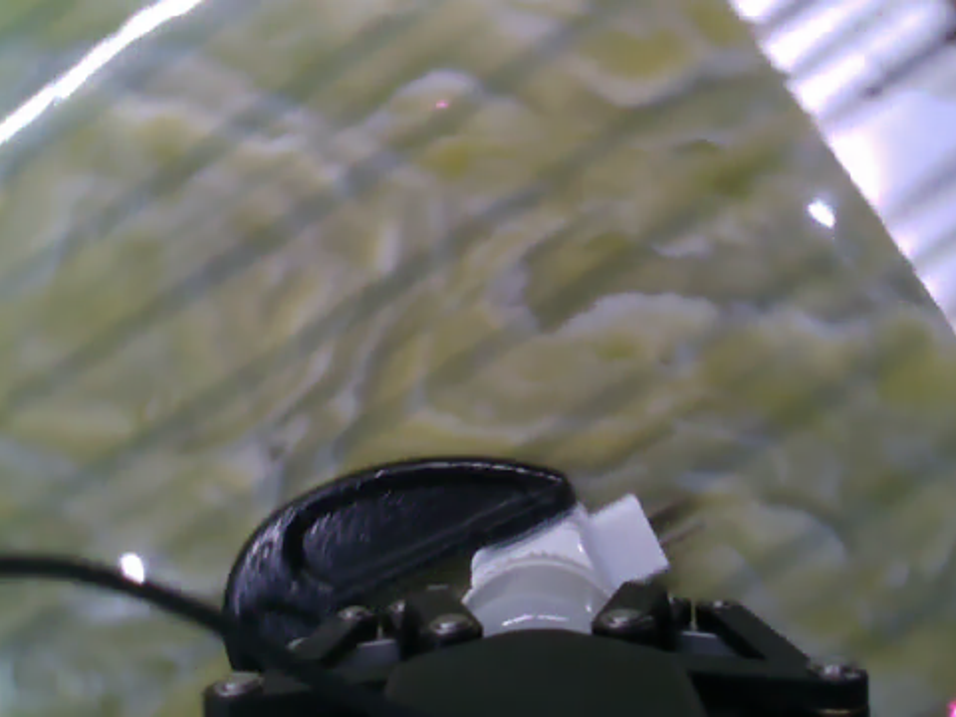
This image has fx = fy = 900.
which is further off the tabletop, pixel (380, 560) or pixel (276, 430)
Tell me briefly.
Pixel (380, 560) is higher.
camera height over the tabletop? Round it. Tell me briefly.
It's 33 centimetres up.
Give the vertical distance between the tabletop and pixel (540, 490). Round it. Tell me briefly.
Its height is 2 centimetres.
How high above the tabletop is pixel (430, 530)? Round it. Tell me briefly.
It's 2 centimetres up.
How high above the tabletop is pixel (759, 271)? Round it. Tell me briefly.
Its height is 0 centimetres.
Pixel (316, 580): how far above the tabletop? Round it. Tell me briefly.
It's 2 centimetres up.
